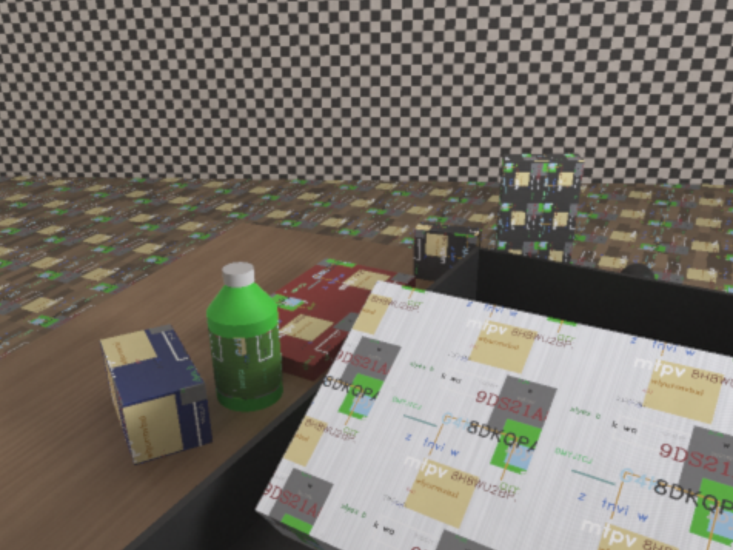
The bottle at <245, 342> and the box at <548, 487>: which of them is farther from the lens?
bottle
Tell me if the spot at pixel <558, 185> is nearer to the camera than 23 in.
no
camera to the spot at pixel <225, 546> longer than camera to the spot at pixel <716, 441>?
yes
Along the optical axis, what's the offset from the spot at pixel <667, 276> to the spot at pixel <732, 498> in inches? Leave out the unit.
-91.8
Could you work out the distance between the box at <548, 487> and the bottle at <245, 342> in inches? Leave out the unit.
13.0
